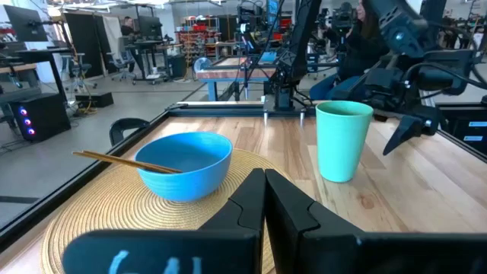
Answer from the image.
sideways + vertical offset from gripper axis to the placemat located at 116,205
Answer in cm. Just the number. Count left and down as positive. (21.8, 17.7)
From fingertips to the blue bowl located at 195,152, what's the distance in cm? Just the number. 37.8
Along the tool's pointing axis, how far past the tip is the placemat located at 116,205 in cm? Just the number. 23.5
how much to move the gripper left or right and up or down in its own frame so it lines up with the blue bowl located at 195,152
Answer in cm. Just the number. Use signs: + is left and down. (10.7, 12.9)
